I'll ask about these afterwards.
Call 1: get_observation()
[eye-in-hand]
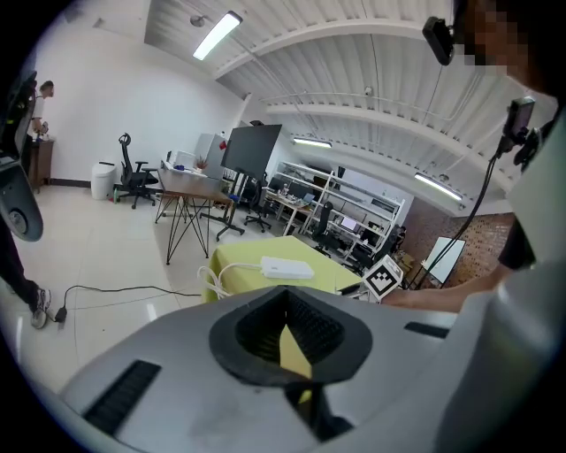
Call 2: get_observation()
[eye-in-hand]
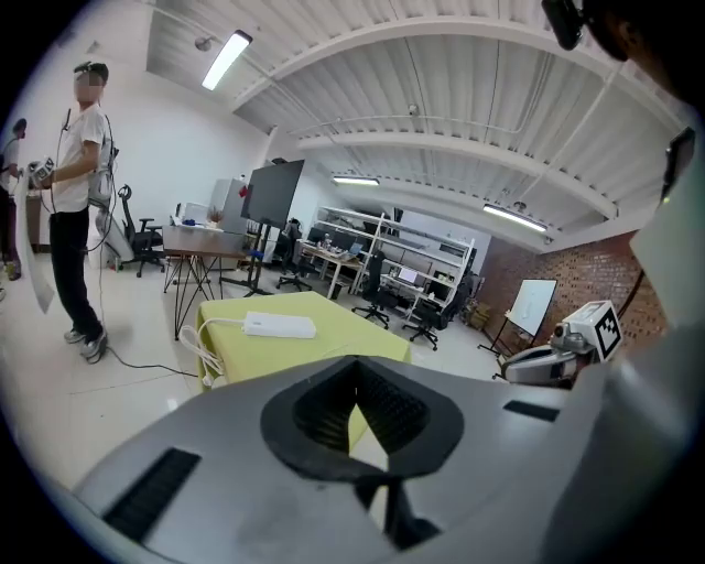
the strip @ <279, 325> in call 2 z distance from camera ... 0.47 m.
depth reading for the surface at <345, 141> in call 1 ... 3.13 m.
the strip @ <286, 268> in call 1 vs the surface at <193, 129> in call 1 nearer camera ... The strip @ <286, 268> in call 1.
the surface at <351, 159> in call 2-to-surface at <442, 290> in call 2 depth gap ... 0.70 m.
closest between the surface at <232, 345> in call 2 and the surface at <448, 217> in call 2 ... The surface at <232, 345> in call 2.
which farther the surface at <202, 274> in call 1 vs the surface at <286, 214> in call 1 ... The surface at <286, 214> in call 1.
